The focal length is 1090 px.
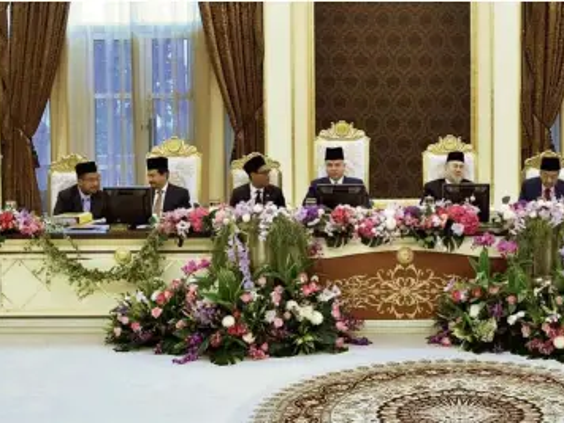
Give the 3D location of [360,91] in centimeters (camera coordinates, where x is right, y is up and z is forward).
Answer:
(69, 106, 952)

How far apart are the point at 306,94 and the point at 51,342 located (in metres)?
3.80

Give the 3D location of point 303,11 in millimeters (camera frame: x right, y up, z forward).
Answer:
(185, 1712, 9361)

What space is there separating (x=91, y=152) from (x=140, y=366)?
4512mm

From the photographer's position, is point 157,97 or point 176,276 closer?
point 176,276

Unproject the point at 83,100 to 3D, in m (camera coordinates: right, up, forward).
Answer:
(-1.75, 0.98, 9.87)

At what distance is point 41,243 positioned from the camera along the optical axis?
6.44 meters

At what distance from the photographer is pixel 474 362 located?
5.54m

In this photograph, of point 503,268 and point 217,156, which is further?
point 217,156

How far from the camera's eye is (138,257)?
632cm

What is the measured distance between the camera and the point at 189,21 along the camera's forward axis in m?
9.65

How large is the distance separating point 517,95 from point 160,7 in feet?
10.5

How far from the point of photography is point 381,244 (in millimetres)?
6120

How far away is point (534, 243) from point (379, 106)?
150 inches

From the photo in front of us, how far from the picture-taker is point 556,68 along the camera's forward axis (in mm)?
9169

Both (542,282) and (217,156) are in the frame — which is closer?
(542,282)

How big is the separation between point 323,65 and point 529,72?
179 centimetres

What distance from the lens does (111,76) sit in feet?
32.3

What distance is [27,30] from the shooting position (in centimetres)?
969

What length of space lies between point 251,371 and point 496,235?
1675mm

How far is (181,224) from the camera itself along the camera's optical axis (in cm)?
626
